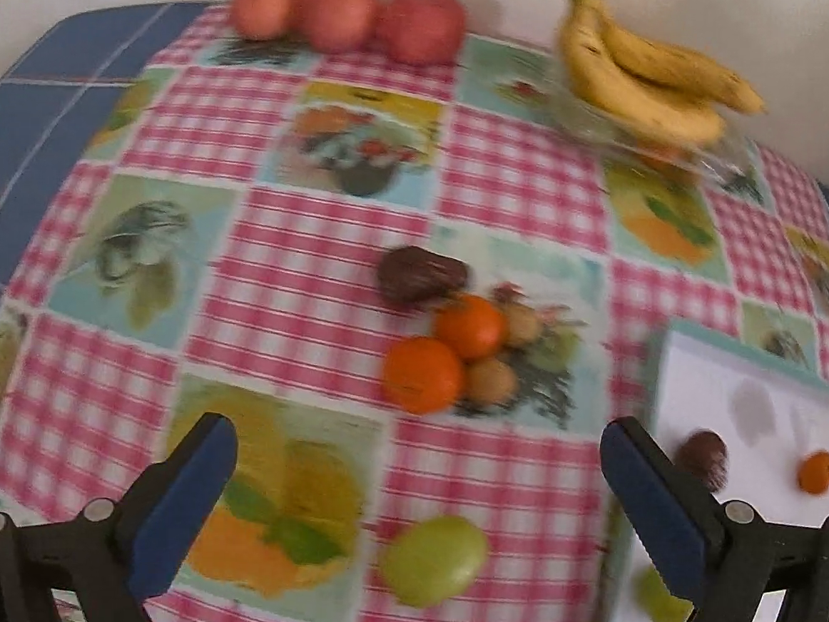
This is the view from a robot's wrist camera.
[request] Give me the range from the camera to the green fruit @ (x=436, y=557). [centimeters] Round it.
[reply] 17 centimeters.
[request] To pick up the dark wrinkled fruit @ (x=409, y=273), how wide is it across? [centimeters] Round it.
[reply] 3 centimeters.
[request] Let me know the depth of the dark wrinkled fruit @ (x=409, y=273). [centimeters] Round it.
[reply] 23 centimeters.
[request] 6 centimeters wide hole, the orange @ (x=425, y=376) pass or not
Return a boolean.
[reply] True
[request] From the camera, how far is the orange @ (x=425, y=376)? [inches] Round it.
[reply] 8 inches.
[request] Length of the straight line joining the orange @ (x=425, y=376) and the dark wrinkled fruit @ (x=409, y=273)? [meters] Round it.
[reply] 0.06 meters.
